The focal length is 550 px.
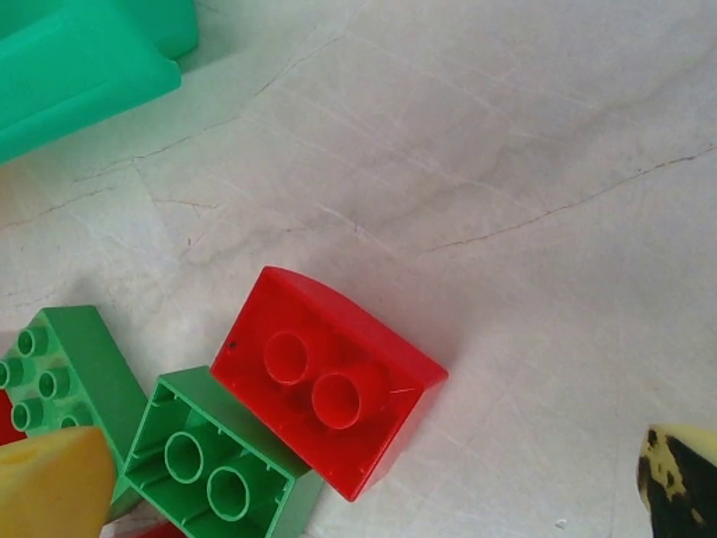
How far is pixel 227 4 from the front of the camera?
0.169 m

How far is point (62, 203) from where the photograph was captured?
0.200m

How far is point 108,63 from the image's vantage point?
0.138 metres

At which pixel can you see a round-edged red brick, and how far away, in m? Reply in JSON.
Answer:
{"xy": [330, 380], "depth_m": 0.126}

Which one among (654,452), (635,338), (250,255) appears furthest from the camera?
(250,255)

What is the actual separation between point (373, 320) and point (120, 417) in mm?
85

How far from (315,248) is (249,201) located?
2.7 centimetres

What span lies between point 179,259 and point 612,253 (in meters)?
0.126

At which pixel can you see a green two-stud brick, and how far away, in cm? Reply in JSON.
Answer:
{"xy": [211, 468], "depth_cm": 14.1}

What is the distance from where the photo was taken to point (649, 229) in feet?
0.383

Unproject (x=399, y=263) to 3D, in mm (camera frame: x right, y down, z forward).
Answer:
(11, -2, 142)

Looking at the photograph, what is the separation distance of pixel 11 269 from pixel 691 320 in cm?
22.7

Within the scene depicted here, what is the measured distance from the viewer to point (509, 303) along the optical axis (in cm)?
13.0

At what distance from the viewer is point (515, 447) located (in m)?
0.129

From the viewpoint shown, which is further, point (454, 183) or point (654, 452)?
point (454, 183)

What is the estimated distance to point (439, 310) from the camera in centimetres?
13.7

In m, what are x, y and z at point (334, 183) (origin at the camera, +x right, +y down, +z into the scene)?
(-0.007, -0.024, 0.151)

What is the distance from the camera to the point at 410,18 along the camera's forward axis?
0.142 metres
